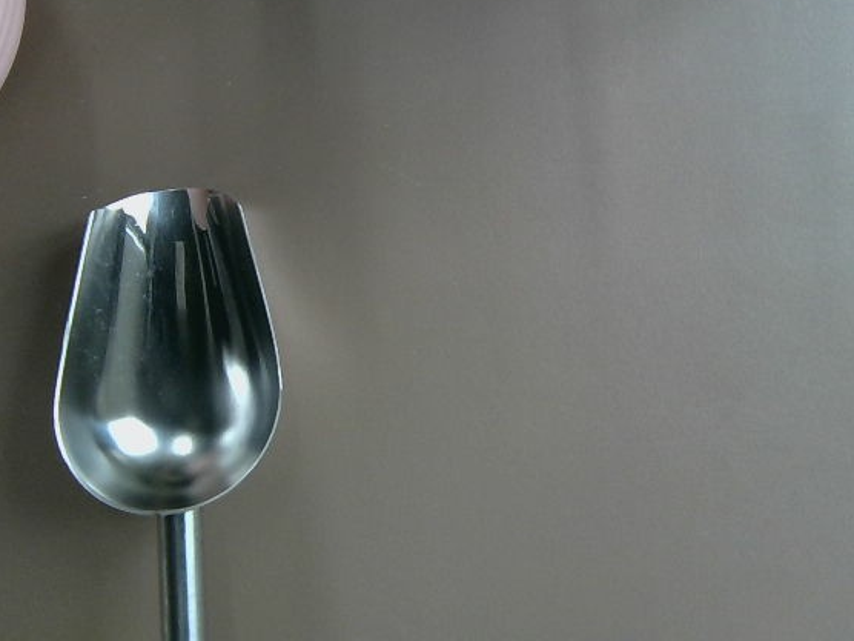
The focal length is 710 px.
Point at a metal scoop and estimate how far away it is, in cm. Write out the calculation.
Position in the image: (169, 381)
Edges: (54, 394), (274, 428)
Size in the image = √((274 - 54)² + (428 - 394)²) = 223 px
Real size ≈ 9.8 cm
Depth = focal length · real size / size in the image = 710 · 9.8 / 223 = 31.2 cm
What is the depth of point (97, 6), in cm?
35.3
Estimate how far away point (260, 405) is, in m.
0.323
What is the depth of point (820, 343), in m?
0.375
